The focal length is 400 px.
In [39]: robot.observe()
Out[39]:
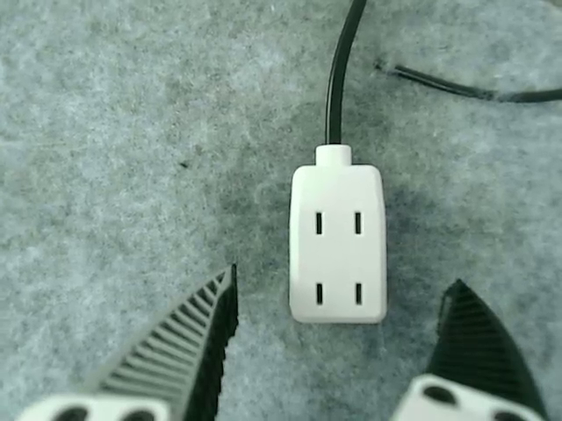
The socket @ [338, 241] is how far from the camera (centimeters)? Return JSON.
{"value_cm": 11.4}
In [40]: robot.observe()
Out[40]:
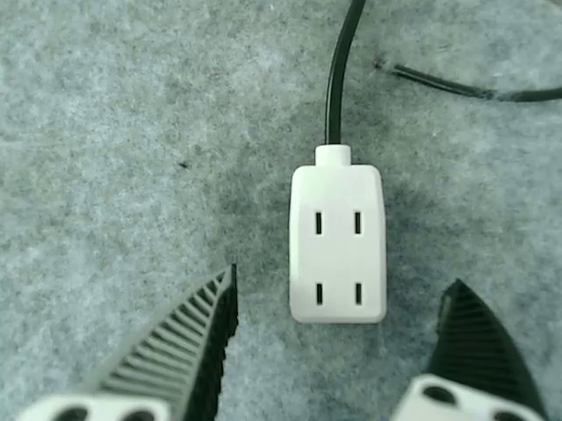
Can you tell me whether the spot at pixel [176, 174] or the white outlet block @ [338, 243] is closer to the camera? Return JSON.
{"value": "white outlet block @ [338, 243]"}
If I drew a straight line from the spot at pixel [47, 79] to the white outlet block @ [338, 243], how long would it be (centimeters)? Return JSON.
{"value_cm": 12.2}
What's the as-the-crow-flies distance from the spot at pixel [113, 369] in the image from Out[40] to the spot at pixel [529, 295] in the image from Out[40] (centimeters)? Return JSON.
{"value_cm": 13.4}
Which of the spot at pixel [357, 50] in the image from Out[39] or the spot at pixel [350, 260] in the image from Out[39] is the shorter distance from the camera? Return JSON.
{"value": "spot at pixel [350, 260] in the image from Out[39]"}
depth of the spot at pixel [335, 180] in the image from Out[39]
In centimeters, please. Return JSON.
{"value_cm": 11.9}
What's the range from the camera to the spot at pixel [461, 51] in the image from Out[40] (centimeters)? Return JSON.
{"value_cm": 14.1}
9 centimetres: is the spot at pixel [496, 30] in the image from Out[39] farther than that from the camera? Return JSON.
{"value": true}
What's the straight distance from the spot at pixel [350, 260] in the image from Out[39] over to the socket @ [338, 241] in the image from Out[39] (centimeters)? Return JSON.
{"value_cm": 0.6}
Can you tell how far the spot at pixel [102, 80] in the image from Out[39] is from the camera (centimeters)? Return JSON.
{"value_cm": 14.6}
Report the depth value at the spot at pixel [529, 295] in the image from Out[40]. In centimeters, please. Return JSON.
{"value_cm": 13.9}
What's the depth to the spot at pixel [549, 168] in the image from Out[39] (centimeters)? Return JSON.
{"value_cm": 13.9}
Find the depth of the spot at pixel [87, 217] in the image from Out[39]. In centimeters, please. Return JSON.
{"value_cm": 14.5}
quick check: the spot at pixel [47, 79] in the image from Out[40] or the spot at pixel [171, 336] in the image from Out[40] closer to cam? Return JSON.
{"value": "spot at pixel [171, 336] in the image from Out[40]"}
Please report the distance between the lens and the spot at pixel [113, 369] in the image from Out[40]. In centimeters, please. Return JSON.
{"value_cm": 8.2}
